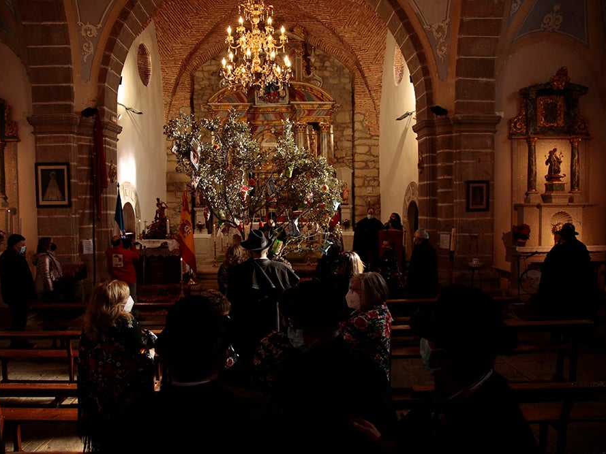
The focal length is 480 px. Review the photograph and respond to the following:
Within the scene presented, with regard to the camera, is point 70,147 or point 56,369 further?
point 70,147

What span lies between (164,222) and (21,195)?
10.5 feet

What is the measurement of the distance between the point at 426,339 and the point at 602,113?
32.6 ft

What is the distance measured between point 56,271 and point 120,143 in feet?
18.7

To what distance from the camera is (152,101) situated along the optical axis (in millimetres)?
15042

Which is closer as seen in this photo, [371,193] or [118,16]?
[118,16]

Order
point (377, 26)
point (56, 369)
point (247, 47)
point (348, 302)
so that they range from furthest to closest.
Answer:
point (377, 26)
point (247, 47)
point (56, 369)
point (348, 302)

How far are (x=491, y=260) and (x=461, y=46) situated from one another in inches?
156

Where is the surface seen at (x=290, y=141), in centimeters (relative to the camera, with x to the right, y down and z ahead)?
(-22, -153, 860)

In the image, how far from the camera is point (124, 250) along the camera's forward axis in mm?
7154

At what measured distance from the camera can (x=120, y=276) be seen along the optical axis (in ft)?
23.3

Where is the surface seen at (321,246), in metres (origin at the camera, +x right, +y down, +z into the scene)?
(0.32, 0.33, 8.43)

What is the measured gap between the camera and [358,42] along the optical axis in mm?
16255

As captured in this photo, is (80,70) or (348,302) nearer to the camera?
(348,302)

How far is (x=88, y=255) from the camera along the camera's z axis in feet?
29.0

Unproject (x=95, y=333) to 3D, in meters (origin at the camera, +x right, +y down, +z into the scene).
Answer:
(-1.22, 0.63, 2.79)

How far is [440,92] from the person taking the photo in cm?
926

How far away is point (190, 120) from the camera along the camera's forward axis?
8.10 meters

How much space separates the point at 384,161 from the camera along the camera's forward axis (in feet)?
53.8

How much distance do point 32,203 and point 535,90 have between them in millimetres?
9752

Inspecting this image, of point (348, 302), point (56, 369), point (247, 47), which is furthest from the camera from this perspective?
point (247, 47)

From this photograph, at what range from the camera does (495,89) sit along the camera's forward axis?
9.11 m

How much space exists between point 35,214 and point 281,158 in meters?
4.78
